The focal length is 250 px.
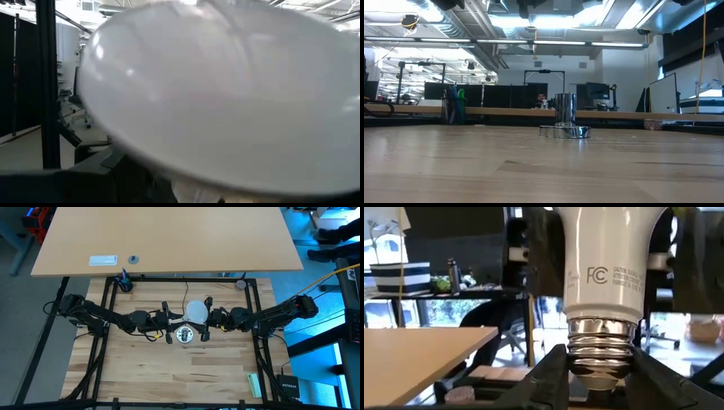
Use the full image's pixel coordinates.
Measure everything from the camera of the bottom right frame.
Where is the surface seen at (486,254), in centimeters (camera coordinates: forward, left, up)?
(327.2, 70.9, 67.2)

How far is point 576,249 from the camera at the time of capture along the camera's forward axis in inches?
4.04

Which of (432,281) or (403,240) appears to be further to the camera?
(403,240)

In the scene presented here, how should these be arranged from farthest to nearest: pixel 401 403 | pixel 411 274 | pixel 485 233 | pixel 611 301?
pixel 485 233 → pixel 411 274 → pixel 401 403 → pixel 611 301

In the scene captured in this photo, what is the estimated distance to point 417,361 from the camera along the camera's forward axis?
2.406 ft

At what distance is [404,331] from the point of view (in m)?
1.040

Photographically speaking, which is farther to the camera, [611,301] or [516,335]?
[516,335]

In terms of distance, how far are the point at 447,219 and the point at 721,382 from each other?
342.8cm

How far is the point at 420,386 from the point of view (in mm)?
600

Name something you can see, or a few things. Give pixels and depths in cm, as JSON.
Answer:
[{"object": "lightbulb", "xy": [603, 243], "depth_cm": 9.7}]

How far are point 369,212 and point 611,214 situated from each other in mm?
4257

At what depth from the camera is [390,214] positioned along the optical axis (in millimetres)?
3484

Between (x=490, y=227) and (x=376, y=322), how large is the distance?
1.917m

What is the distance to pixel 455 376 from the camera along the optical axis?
2.441ft

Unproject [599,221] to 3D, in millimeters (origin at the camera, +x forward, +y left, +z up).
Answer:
(97, -22, 34)

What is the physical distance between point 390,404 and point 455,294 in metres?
1.630

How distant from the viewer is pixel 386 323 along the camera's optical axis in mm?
3448

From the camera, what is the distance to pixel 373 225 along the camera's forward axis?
139.03 inches
